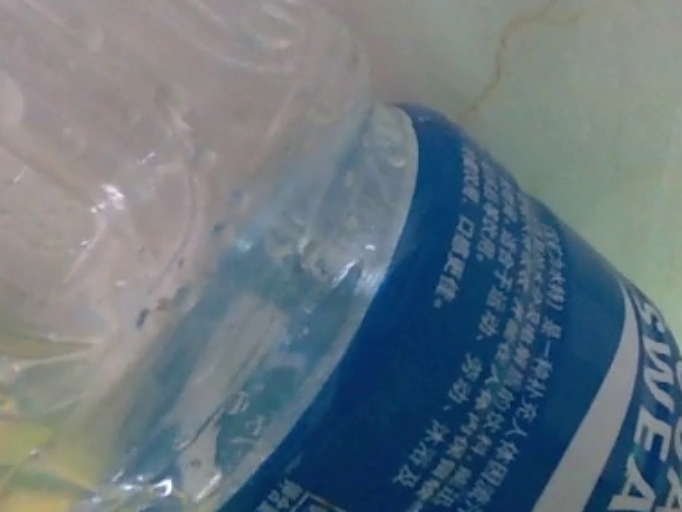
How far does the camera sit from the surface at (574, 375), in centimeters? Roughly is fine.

about 7 centimeters

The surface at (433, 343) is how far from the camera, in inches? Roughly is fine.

about 3 inches

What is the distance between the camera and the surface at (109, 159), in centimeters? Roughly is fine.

about 8 centimeters

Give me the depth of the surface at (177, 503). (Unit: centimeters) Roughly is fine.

about 7 centimeters

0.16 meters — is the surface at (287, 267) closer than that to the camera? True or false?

true

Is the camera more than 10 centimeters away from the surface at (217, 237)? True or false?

false

